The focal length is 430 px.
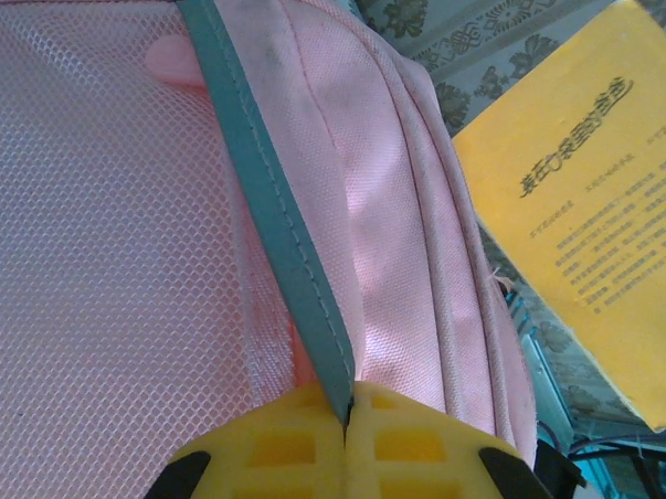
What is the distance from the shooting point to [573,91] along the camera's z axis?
0.245 meters

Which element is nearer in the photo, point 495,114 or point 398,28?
point 495,114

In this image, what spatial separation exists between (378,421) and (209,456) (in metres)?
0.027

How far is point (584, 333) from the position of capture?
0.836ft

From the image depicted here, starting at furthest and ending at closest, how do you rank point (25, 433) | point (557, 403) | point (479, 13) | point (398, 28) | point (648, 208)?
1. point (557, 403)
2. point (398, 28)
3. point (479, 13)
4. point (648, 208)
5. point (25, 433)

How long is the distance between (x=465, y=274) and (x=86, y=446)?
0.122 m

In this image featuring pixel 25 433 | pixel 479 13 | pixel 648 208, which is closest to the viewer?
pixel 25 433

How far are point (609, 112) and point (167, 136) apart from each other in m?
0.246

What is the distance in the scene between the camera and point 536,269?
0.844 feet

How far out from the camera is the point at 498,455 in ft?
0.203

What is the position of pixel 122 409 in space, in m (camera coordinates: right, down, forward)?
(-0.051, 0.039, 0.105)

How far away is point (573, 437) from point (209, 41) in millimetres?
896

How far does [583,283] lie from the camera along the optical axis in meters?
0.253

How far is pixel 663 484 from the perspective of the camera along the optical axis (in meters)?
1.073

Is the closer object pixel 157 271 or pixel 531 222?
pixel 157 271

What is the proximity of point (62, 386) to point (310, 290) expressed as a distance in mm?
70

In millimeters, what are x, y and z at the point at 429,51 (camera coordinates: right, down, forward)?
(135, -279, 598)

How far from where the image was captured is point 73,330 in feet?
0.350

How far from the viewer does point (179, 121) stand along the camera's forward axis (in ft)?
0.363

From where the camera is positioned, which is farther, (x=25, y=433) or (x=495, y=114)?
(x=495, y=114)

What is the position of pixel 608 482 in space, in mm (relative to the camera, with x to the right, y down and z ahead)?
(536, 455, 831)

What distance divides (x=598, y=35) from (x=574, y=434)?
2.464 feet

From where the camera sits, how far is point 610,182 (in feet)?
0.805
